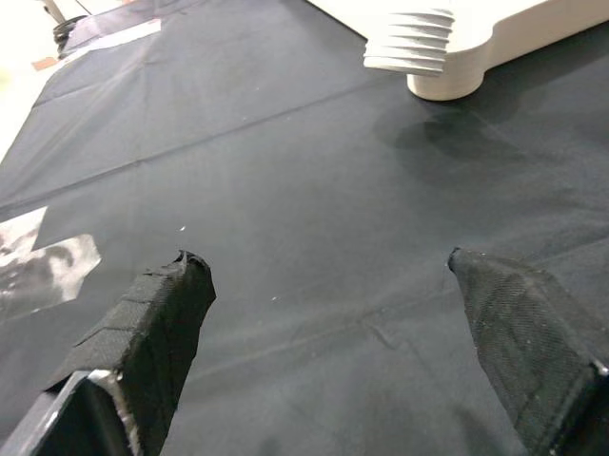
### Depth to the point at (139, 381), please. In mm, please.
65 millimetres.

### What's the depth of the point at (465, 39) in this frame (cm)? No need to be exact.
26 centimetres.

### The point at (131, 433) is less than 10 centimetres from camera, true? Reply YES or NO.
YES.

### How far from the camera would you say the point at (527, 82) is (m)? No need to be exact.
0.26 metres.

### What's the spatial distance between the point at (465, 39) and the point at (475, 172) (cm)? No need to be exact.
11 centimetres.

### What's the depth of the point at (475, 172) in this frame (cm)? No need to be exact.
22 centimetres.

